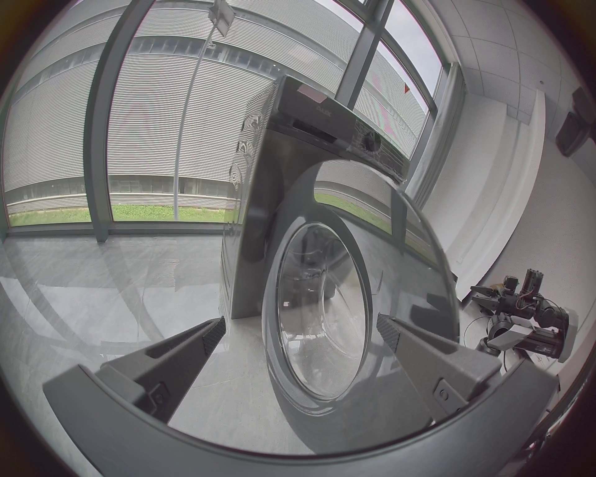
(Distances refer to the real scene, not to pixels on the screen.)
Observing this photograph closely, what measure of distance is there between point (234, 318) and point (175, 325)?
0.25 m

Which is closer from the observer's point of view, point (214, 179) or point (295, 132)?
point (295, 132)

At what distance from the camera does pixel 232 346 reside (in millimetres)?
530

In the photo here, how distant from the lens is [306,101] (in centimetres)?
27.0

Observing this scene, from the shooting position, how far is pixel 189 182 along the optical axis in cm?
87.3

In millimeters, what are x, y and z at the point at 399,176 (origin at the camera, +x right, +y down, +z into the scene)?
(394, -237, 532)

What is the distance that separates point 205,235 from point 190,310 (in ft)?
1.95

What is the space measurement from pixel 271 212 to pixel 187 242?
32.80 inches

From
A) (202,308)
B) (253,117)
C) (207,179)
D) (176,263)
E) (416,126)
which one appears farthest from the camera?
(416,126)

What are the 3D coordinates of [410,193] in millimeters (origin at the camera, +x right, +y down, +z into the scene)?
(1442, -567, 1741)

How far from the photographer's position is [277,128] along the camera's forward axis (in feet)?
0.94

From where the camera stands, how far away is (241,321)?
2.080 feet

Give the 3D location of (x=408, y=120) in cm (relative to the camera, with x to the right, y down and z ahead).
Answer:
(124.9, -131.8, 132.6)

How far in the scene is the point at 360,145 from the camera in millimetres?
384

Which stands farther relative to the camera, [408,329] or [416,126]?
[416,126]

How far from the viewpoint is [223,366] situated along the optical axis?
45.0 cm

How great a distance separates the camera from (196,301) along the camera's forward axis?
0.63 m

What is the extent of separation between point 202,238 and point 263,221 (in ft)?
2.69

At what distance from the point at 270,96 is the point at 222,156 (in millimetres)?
768

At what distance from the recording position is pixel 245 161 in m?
0.39

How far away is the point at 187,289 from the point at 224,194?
0.66m

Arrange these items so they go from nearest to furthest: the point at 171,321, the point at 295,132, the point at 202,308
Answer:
the point at 295,132
the point at 171,321
the point at 202,308

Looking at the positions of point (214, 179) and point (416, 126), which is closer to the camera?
point (214, 179)
